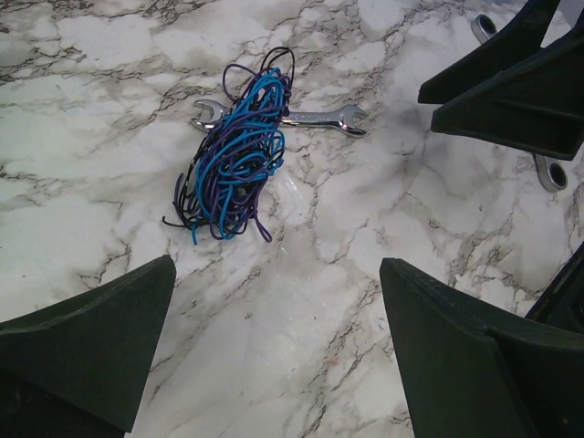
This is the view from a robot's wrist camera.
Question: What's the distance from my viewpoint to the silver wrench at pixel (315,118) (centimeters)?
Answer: 29.1 cm

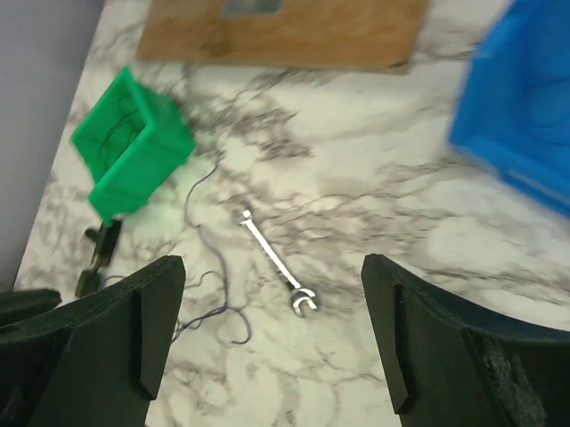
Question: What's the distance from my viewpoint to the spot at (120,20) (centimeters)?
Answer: 62.0 cm

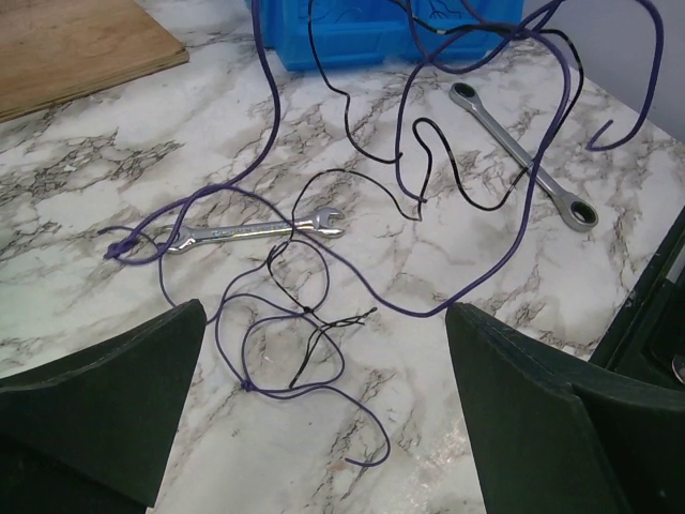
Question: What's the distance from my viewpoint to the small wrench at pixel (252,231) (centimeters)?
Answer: 33.8 cm

